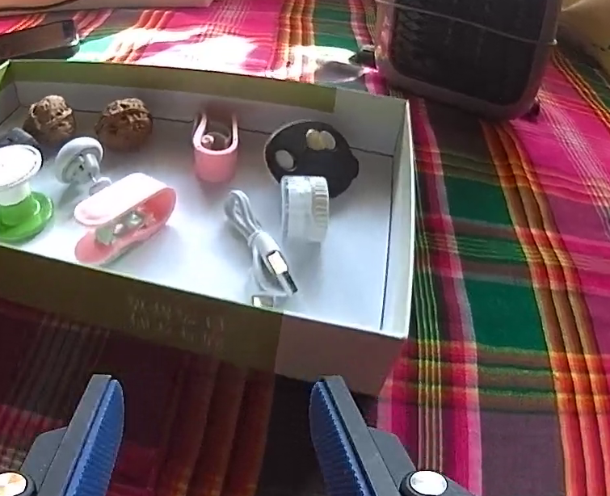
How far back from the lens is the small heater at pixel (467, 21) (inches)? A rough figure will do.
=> The small heater at pixel (467, 21) sits about 11 inches away.
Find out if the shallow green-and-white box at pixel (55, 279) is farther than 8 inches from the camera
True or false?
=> false
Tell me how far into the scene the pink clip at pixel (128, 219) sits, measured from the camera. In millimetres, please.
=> It's 191 millimetres away.
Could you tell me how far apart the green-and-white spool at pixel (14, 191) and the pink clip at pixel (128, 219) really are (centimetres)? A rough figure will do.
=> The distance is about 5 centimetres.
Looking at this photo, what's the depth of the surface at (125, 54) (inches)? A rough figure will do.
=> 13 inches, roughly.
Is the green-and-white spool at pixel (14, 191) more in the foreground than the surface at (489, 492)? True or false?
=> false
